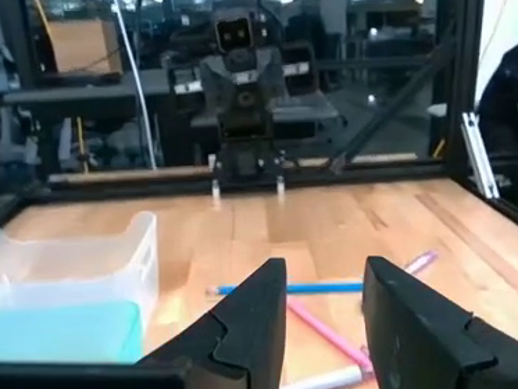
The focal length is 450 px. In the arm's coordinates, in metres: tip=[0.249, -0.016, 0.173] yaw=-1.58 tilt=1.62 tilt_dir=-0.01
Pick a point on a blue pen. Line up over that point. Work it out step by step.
Blue pen: at (352, 286)
Going straight down, the gripper lands: below the picture
Gap right in the picture ≈ 0.047 m
Gap up in the picture ≈ 0.306 m
Picture right, in the arm's axes = (cos(yaw), sin(yaw)) = (cos(-1.58), sin(-1.58)) = (-0.009, -1.000)
Picture up, in the arm's axes = (-sin(yaw), cos(yaw)) = (1.000, -0.009)
Move = gap right * picture right + gap up * picture up = 0.047 * (-0.009, -1.000) + 0.306 * (1.000, -0.009) = (0.306, -0.050) m
Goal = tip + move = (0.249, -0.016) + (0.306, -0.050) = (0.555, -0.066) m
Distance to move = sqrt(0.306^2 + (-0.050)^2) = 0.310 m
Lined up before moving (within 0.02 m)? 0.310 >= 0.02, so no
